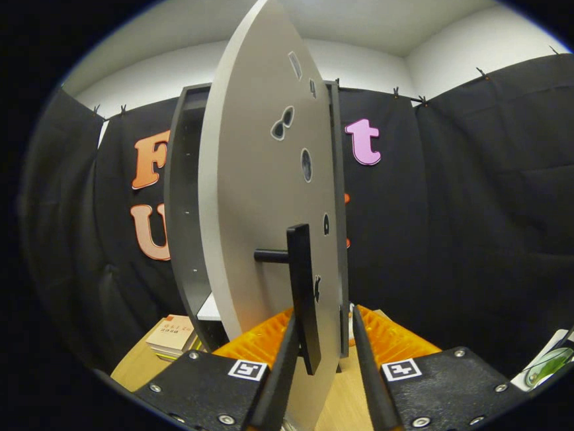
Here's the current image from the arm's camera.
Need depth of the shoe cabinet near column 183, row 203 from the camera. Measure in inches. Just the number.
18.6

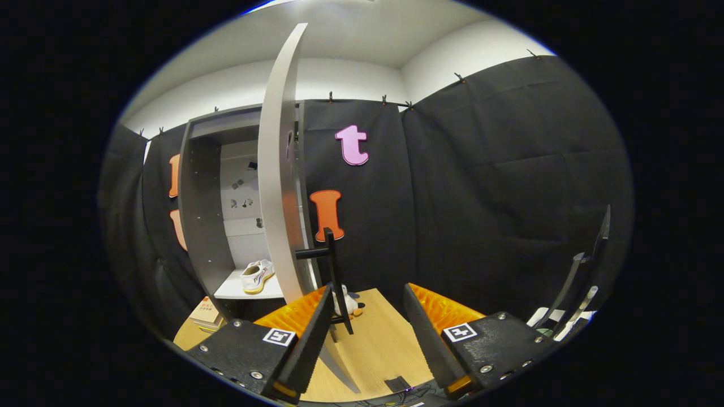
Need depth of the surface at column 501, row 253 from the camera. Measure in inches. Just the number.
22.4

